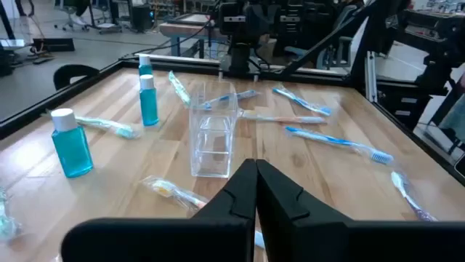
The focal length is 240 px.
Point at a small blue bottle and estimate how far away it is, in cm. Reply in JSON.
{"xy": [68, 135], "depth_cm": 28.8}
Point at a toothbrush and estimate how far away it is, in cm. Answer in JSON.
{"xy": [380, 156], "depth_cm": 38.9}
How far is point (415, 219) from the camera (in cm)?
29.3
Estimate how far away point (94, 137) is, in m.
0.40
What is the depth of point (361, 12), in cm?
62.8
